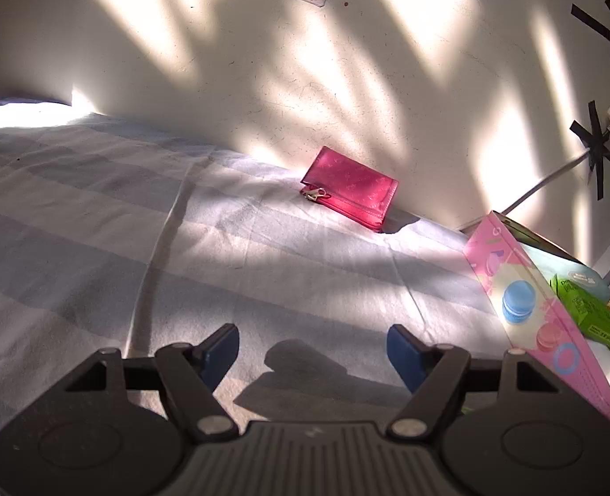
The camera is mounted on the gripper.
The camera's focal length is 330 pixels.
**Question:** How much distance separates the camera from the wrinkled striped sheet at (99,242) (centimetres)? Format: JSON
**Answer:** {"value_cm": 19.4}

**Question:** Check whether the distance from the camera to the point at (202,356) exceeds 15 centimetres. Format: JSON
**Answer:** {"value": false}

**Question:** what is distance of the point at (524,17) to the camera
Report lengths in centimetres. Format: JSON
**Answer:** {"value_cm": 27.0}

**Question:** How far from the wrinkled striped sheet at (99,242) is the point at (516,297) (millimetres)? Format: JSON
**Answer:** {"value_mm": 380}

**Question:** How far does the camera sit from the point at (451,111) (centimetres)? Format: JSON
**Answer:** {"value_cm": 36.4}

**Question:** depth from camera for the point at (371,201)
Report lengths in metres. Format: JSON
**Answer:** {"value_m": 0.351}

